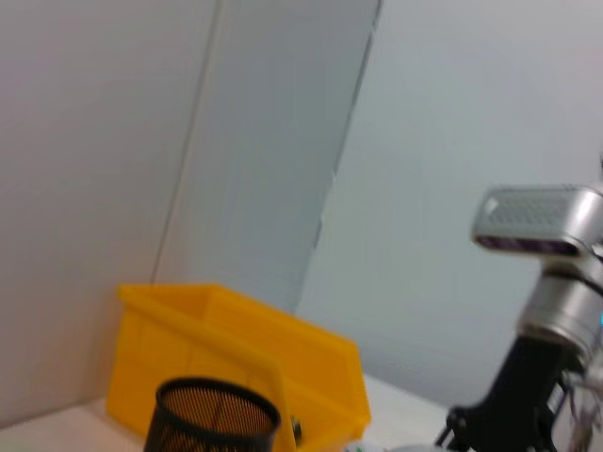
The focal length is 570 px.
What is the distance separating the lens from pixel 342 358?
21.42 inches

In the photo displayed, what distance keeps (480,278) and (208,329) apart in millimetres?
549

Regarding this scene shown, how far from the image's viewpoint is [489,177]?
88.1 centimetres

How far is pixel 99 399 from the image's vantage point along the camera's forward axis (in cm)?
56.2

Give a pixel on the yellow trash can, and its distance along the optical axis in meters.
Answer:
(236, 348), 0.453 meters

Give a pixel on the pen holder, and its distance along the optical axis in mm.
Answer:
(212, 418), 409 mm

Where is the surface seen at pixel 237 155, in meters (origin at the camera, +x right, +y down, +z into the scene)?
(-0.066, -0.084, 0.663)

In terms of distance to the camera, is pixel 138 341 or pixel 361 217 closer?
pixel 138 341

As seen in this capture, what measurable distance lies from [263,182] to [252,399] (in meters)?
0.375

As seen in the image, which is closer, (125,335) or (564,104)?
(125,335)

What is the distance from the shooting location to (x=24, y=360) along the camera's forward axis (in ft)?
1.539

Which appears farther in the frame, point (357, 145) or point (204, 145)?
point (357, 145)

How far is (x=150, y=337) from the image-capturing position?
1.648ft

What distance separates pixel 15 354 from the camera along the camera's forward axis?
1.509ft

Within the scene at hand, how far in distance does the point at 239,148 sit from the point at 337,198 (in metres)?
0.310

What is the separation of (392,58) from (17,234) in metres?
0.658

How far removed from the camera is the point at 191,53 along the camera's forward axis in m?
0.544

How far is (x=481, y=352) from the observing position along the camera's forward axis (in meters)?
0.891

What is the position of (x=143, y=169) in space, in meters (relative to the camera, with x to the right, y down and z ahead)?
(-0.139, -0.054, 0.528)
